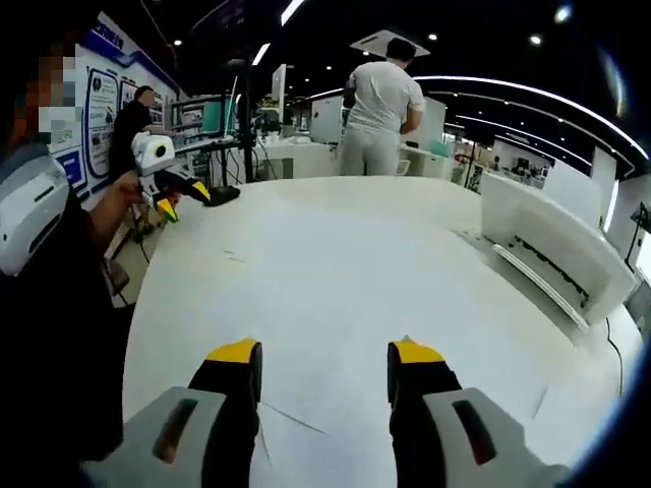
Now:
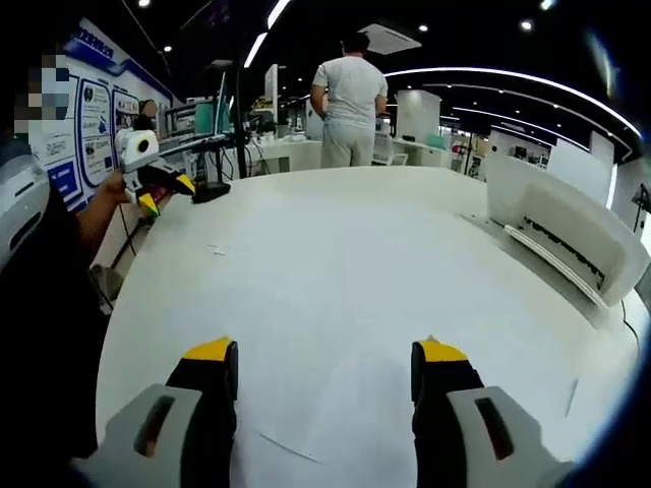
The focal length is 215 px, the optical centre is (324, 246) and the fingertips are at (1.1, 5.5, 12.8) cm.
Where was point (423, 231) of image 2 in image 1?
[418, 246]
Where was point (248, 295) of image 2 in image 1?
[263, 299]
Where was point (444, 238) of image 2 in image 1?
[435, 254]
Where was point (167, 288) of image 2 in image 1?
[187, 291]
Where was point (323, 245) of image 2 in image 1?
[330, 256]
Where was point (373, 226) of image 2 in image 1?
[374, 239]
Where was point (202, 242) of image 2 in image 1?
[218, 247]
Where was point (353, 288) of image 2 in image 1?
[353, 296]
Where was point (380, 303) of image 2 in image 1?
[374, 311]
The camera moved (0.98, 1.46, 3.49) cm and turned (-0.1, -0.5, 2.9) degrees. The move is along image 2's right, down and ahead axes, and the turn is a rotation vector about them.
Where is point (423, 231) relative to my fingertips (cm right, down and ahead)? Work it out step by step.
Same point in image 1: (418, 246)
Lens distortion: too large to triangulate
Depth by eye ≈ 29.7 cm
Right of the camera ≈ 14.8 cm
Down from the camera ≈ -2.3 cm
Offset = (right, down, depth) − fingertips = (14.8, -2.3, 29.7) − (1.1, 5.5, 12.8) = (13.7, -7.8, 16.9) cm
Would closing now pinch that exact spot? no
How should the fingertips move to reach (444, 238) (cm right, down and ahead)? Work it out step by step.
Same point in image 1: (435, 254)
Lens distortion: too large to triangulate
Depth by eye ≈ 28.0 cm
Right of the camera ≈ 17.5 cm
Down from the camera ≈ -1.2 cm
Offset = (right, down, depth) − fingertips = (17.5, -1.2, 28.0) − (1.1, 5.5, 12.8) = (16.4, -6.7, 15.2) cm
Would closing now pinch that exact spot? no
